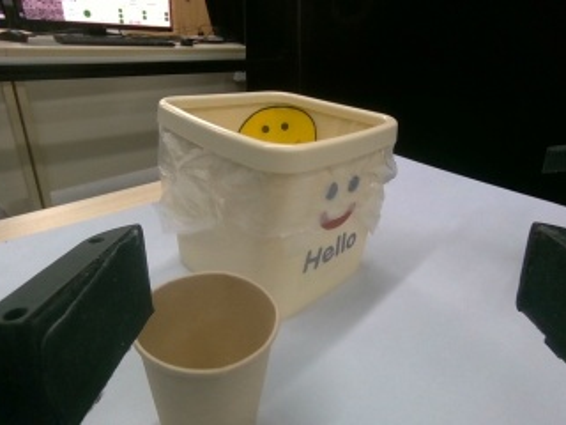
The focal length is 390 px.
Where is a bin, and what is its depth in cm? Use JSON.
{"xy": [271, 204], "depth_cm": 25.0}
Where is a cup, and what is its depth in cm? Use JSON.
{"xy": [202, 344], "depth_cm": 23.7}
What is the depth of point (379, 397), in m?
0.253
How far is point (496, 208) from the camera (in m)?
0.539
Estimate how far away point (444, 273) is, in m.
0.387
